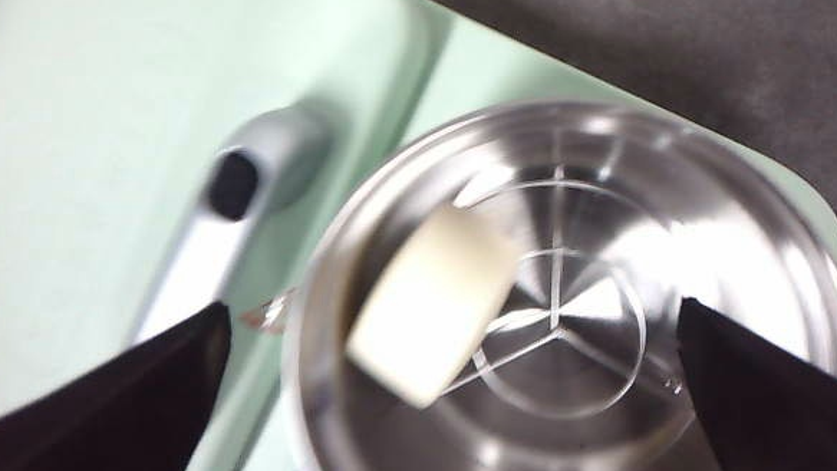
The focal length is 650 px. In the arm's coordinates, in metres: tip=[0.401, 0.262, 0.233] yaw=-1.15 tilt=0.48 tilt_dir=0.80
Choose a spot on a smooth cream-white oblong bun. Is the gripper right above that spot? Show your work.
Smooth cream-white oblong bun: at (431, 305)
Spot straight below the gripper: (499, 283)
Offset right in the image ≈ -0.020 m
Offset up in the image ≈ -0.006 m
Image right, in the arm's axes = (cos(yaw), sin(yaw)) = (cos(-1.15), sin(-1.15)) = (0.408, -0.913)
Image up, in the arm's axes = (-sin(yaw), cos(yaw)) = (0.913, 0.408)
Move = offset right · image right + offset up · image up = -0.020 · (0.408, -0.913) + (-0.006) · (0.913, 0.408) = (-0.014, 0.016) m
Goal = tip + move = (0.401, 0.262) + (-0.014, 0.016) = (0.387, 0.278) m
Length of the move = √((-0.014)² + 0.016²) = 0.021 m
Lined up (within 0.02 m)? 0.021 ≥ 0.02, so no
